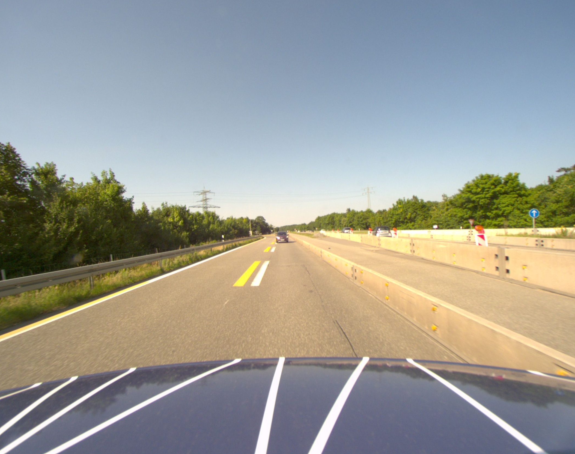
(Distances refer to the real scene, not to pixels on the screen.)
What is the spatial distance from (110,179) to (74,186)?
13.9 ft

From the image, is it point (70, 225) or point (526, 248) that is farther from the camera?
point (526, 248)

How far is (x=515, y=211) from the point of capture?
34772mm

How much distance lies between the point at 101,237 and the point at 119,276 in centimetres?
326

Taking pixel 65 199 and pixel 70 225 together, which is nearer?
pixel 70 225

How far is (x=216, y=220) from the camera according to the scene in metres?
42.0

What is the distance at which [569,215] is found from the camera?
30.9m

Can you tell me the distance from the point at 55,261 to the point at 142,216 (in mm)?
10831

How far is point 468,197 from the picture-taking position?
38728 mm

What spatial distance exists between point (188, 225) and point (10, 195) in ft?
55.5

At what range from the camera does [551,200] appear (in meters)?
33.6

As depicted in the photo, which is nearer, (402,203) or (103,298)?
(103,298)

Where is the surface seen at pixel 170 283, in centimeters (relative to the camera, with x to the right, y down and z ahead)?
(-399, 195, 833)

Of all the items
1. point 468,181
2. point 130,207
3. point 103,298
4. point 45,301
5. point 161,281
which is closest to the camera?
point 45,301

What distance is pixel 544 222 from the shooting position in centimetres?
3145

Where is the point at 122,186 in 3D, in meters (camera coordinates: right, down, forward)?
(-10.43, -2.54, 15.49)

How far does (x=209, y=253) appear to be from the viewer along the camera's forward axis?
17859 mm

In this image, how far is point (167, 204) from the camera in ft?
101

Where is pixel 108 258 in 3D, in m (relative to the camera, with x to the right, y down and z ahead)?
(-8.98, 1.57, 12.17)

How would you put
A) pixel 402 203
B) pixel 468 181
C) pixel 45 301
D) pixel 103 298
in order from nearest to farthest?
pixel 45 301
pixel 103 298
pixel 468 181
pixel 402 203

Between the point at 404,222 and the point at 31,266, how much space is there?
199 ft

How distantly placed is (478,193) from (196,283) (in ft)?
146

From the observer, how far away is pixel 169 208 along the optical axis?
96.0 feet
